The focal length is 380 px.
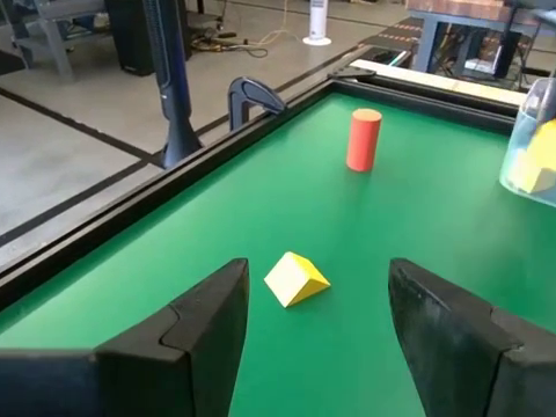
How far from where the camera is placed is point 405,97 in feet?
1.722

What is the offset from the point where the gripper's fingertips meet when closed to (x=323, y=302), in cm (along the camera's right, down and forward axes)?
(2.0, 4.8, 16.2)

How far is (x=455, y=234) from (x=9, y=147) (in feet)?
8.373

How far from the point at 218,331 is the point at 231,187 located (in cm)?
31.8

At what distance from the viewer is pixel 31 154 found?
83.94 inches

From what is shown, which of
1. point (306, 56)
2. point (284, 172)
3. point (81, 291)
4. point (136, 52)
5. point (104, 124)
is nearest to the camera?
point (81, 291)

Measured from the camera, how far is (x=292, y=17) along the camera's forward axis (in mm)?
4370

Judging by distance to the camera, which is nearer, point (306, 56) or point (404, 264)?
point (404, 264)

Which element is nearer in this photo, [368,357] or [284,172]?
[368,357]

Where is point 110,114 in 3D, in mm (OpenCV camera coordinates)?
(-1120, -633, 2543)

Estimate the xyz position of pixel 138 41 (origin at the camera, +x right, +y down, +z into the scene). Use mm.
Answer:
(-1098, -1319, 2983)

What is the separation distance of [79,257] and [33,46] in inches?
146.05

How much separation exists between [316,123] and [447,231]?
0.236 m

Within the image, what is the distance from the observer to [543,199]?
35.7cm

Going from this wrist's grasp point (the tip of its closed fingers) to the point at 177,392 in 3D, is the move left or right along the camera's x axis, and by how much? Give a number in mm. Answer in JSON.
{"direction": "left", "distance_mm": 28}

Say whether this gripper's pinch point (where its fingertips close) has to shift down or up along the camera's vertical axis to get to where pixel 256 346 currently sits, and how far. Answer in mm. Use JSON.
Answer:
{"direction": "down", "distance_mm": 70}

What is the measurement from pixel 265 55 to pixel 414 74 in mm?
3109

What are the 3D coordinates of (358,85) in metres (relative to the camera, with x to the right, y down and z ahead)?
(0.122, -0.186, 0.564)

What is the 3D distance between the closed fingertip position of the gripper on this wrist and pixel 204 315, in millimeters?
48

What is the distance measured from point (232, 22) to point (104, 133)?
253.8 cm

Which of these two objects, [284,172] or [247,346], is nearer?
[247,346]

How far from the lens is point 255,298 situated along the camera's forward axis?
27.5 centimetres

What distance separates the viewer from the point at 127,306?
270mm

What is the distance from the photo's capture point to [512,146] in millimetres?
359

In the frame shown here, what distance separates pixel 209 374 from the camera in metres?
0.068

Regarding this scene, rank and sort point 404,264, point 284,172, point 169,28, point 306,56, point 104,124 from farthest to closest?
point 306,56 → point 104,124 → point 169,28 → point 284,172 → point 404,264

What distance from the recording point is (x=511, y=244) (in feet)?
1.035
